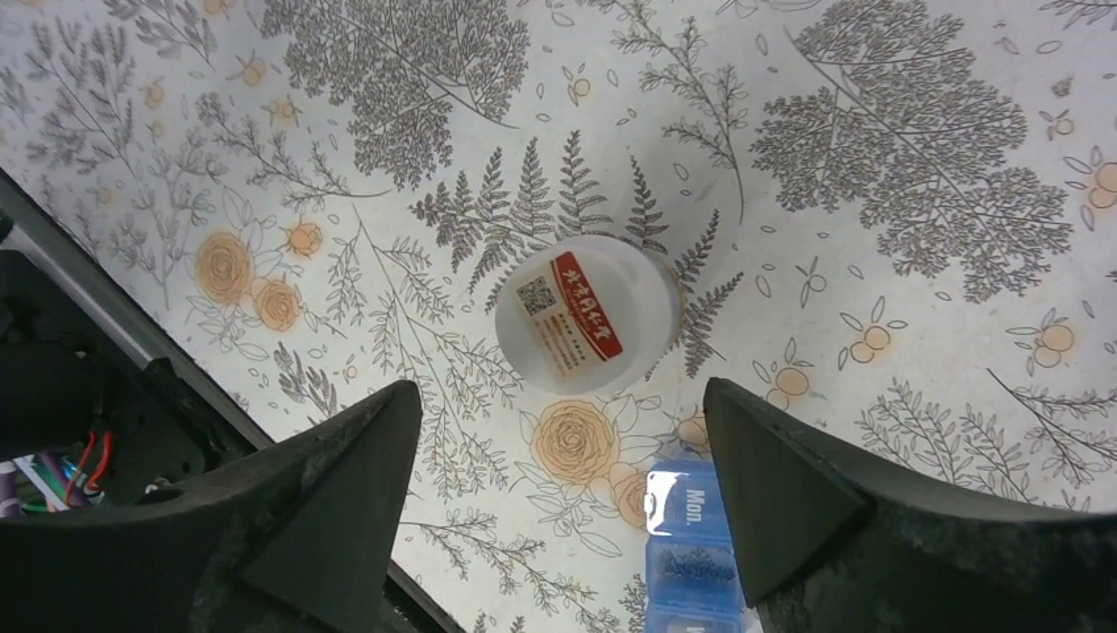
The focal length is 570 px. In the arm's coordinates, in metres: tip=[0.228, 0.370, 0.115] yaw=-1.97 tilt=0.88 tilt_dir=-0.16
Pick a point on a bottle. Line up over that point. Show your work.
Bottle: at (592, 297)
Going straight down, the gripper lands at: (564, 391)
Offset right in the image ≈ 0.008 m
Offset up in the image ≈ 0.025 m
Image right, in the arm's axes = (cos(yaw), sin(yaw)) = (cos(-1.97), sin(-1.97)) = (-0.389, -0.921)
Image up, in the arm's axes = (-sin(yaw), cos(yaw)) = (0.921, -0.389)
Move = offset right × image right + offset up × image up = 0.008 × (-0.389, -0.921) + 0.025 × (0.921, -0.389) = (0.020, -0.017) m
Target = tip + move = (0.228, 0.370) + (0.020, -0.017) = (0.248, 0.353) m
Length of the move = √(0.020² + (-0.017)²) = 0.026 m
Lined up before the move (within 0.02 m)? 0.026 ≥ 0.02, so no
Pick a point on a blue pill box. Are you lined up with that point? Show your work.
Blue pill box: at (684, 507)
Going straight down, the gripper lands at: (564, 391)
Offset right in the image ≈ 0.025 m
Offset up in the image ≈ -0.057 m
Image right, in the arm's axes = (cos(yaw), sin(yaw)) = (cos(-1.97), sin(-1.97)) = (-0.389, -0.921)
Image up, in the arm's axes = (-sin(yaw), cos(yaw)) = (0.921, -0.389)
Move = offset right × image right + offset up × image up = 0.025 × (-0.389, -0.921) + (-0.057) × (0.921, -0.389) = (-0.062, -0.001) m
Target = tip + move = (0.228, 0.370) + (-0.062, -0.001) = (0.166, 0.369) m
Length of the move = √((-0.062)² + (-0.001)²) = 0.062 m
Lined up (within 0.02 m)? 0.062 ≥ 0.02, so no
